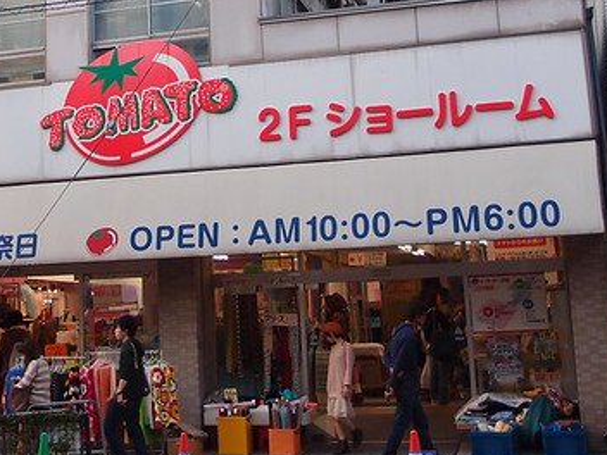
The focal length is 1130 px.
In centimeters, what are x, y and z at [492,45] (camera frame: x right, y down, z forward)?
(244, -237, 1477)

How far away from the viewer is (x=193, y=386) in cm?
1579

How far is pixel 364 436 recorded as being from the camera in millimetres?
16144

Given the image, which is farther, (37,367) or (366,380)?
(366,380)

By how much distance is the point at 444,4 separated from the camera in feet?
49.3

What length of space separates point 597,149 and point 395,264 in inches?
127

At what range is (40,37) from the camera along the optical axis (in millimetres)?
16708

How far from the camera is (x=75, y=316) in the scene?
1688 centimetres

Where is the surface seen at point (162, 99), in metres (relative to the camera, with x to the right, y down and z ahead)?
(-1.97, -1.80, 15.63)

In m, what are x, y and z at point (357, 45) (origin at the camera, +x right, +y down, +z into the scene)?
(0.73, -2.47, 15.27)

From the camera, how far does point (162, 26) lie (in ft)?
53.3

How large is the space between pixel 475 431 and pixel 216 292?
14.0 ft

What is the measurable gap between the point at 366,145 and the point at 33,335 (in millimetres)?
6062

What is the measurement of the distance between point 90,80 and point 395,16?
14.5ft

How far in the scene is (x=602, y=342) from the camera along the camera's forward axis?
582 inches

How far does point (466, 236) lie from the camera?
14.1m

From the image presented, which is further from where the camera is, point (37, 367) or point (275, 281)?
point (275, 281)

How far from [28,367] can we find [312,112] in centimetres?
499

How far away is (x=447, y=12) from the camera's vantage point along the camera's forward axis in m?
15.1

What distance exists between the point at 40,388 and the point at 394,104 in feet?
19.1
